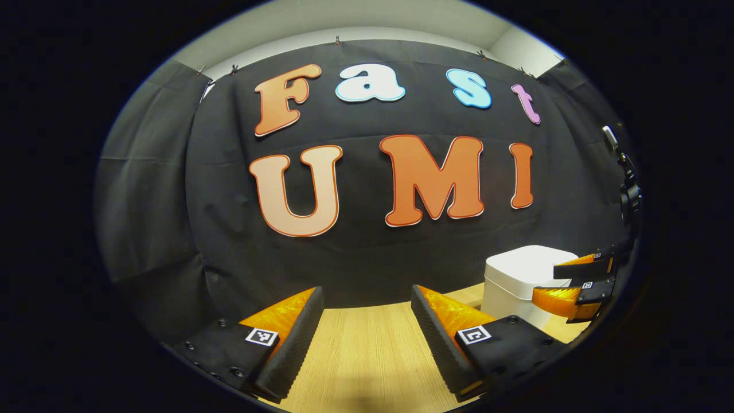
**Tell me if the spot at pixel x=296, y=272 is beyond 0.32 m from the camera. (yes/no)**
yes

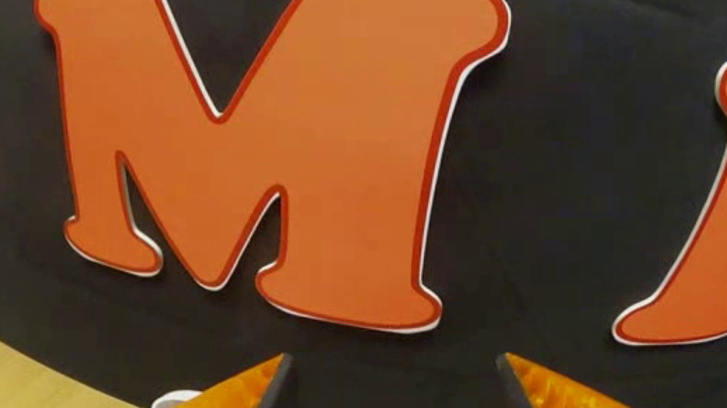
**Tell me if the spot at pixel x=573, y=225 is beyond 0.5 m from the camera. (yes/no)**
no

